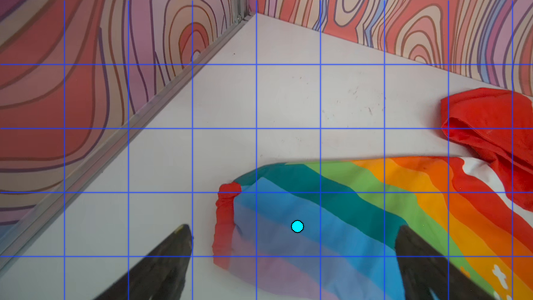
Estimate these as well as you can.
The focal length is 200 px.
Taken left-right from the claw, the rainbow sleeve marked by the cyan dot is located 0.9 centimetres right.
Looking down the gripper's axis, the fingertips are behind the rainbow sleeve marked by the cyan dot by 8.8 centimetres.
